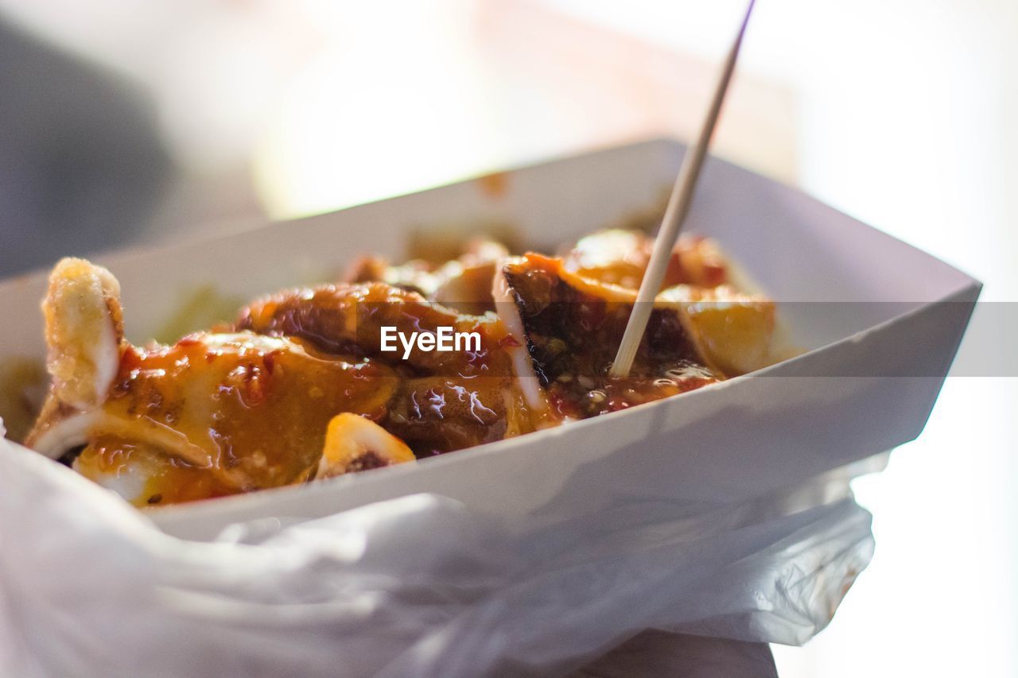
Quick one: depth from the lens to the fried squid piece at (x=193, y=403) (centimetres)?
Close to 17.7cm.
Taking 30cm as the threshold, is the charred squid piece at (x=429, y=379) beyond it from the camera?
No
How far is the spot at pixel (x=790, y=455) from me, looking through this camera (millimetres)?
The camera is 176mm from the spot at pixel (x=790, y=455).
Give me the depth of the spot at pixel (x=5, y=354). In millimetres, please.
That's 226mm.
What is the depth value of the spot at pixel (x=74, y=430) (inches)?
6.9in from the camera.
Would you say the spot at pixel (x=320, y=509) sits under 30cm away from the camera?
Yes
